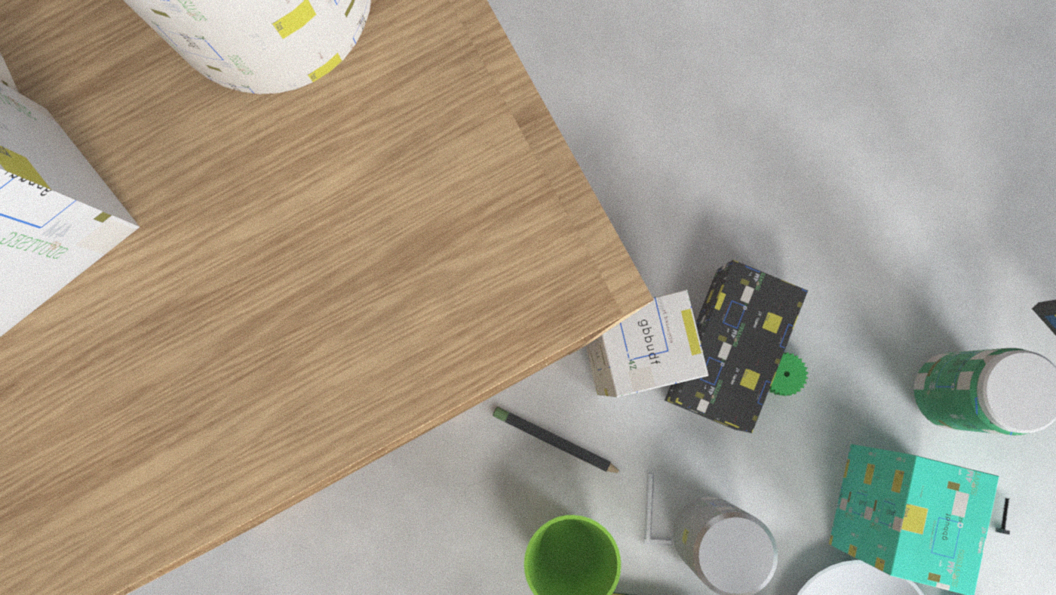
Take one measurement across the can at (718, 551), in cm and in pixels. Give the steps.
Actual span: about 6.3 cm
Edges: (696, 574), (754, 516)
Span in the image = sqrt((754 - 696)^2 + (574 - 516)^2) = 82 px
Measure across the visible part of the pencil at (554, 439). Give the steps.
Actual span: about 12.4 cm
Edges: (494, 410), (621, 473)
Span in the image = sqrt((621 - 494)^2 + (473 - 410)^2) = 142 px
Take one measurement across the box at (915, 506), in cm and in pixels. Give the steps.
Actual span: about 9.0 cm
Edges: (899, 577), (926, 458)
Span in the image = sqrt((926 - 899)^2 + (577 - 458)^2) = 122 px
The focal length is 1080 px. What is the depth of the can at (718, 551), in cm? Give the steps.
Depth = focal length * actual span / span in the image = 1080 * 6.3 / 82 = 83.0 cm
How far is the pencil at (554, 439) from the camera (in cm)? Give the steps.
Depth = focal length * actual span / span in the image = 1080 * 12.4 / 142 = 94.3 cm
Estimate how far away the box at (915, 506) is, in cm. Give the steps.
Depth = focal length * actual span / span in the image = 1080 * 9.0 / 122 = 79.7 cm
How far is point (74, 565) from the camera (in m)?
0.426
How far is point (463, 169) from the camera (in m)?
0.440
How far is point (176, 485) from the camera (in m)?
0.429
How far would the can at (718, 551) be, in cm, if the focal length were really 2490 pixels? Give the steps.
Depth = focal length * actual span / span in the image = 2490 * 6.3 / 82 = 191.3 cm
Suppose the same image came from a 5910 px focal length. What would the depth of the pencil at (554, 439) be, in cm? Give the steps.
Depth = focal length * actual span / span in the image = 5910 * 12.4 / 142 = 516.1 cm
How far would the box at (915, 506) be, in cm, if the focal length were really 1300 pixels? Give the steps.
Depth = focal length * actual span / span in the image = 1300 * 9.0 / 122 = 95.9 cm
